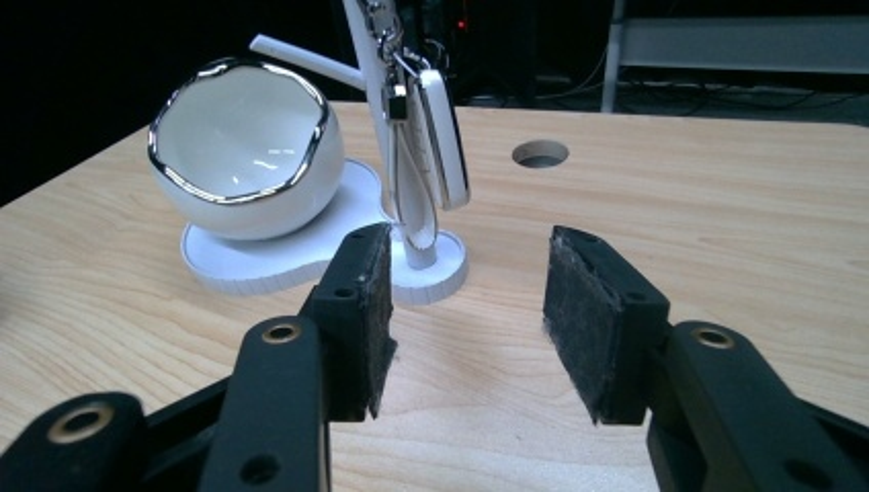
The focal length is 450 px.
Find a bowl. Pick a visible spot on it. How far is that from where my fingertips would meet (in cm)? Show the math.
Where the fingertips would meet: pixel (468, 271), depth ≈ 11.2 cm
Bowl: pixel (244, 144), depth ≈ 36.2 cm
Forward = object depth - fingertip depth = 36.2 - 11.2 = 25.0 cm
Right of the fingertips ≈ -16.2 cm
Down from the fingertips ≈ -8.9 cm
Total distance = sqrt(forward^2 + right^2 + down^2) = sqrt(25.0^2 + (-16.2)^2 + (-8.9)^2) = 31.1 cm
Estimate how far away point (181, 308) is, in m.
0.318
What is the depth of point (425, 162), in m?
0.218
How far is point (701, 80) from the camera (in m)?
1.765
